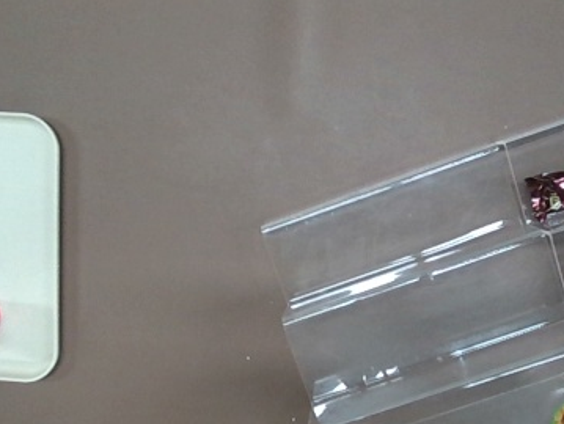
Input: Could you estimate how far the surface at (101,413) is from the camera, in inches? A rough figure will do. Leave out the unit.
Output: 25
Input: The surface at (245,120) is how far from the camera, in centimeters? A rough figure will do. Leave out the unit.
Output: 59
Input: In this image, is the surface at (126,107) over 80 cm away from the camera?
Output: No.
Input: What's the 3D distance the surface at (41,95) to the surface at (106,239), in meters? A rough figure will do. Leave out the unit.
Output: 0.14
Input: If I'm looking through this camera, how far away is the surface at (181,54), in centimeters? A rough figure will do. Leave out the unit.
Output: 59
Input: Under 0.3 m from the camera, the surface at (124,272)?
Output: No.
